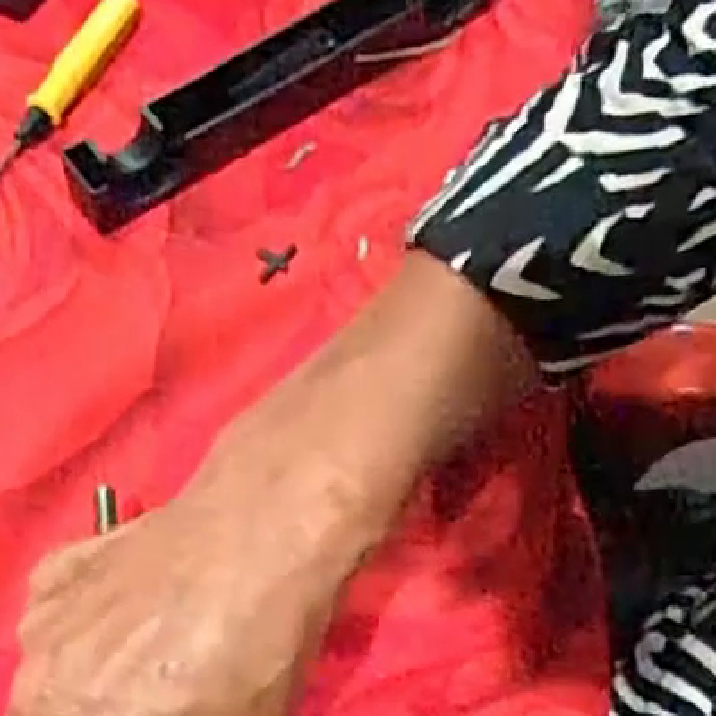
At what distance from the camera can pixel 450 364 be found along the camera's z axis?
0.301 meters

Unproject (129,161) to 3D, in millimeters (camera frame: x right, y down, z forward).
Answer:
(-86, -74, 446)

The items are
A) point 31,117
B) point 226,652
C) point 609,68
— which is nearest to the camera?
point 226,652

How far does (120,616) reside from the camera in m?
0.289

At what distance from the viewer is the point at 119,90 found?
0.487 meters

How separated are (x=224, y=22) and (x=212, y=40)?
1.1 centimetres

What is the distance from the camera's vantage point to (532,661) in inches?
14.92

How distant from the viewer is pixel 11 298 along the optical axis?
16.71 inches

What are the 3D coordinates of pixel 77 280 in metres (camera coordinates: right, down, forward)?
(-0.103, -0.028, 0.430)

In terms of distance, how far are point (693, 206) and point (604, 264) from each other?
3.0 cm

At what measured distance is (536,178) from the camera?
31.5cm

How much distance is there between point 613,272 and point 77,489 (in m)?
0.185

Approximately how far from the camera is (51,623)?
298 mm

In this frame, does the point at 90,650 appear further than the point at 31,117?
No

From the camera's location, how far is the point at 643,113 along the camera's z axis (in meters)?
0.318

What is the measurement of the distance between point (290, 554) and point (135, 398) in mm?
137

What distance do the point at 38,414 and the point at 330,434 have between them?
0.140 m

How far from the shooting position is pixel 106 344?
16.33 inches

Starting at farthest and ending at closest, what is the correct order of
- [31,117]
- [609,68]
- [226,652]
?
[31,117] > [609,68] > [226,652]

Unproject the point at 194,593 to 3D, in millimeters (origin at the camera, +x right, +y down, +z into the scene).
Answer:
(-40, 57, 287)

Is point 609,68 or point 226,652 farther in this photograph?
point 609,68

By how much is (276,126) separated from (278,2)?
82 millimetres
